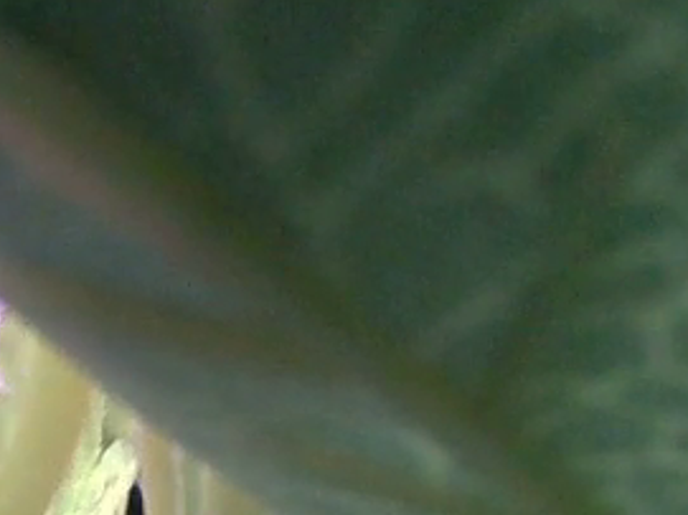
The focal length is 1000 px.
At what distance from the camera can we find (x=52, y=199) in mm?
52

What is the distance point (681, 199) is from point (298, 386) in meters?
0.02

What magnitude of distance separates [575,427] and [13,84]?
0.04 metres

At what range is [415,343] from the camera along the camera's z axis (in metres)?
0.06

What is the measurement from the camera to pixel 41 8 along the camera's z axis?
0.05 meters

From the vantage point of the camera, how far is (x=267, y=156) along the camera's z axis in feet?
0.16

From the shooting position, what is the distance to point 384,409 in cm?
5.7

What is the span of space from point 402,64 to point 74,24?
16 mm

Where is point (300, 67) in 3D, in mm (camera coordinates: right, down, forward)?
(-2, -9, 47)

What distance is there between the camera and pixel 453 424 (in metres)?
0.06

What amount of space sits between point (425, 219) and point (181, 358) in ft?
0.05

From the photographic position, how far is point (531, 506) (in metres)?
0.06

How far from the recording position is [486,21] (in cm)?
4.7

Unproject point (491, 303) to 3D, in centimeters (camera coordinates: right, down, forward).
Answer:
(0.7, 0.2, 5.3)

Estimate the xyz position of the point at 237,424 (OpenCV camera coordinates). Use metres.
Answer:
(-0.006, 0.010, 0.060)

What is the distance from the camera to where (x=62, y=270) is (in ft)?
0.18

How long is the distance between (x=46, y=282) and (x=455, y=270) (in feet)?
0.07

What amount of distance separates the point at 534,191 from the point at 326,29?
0.01 metres
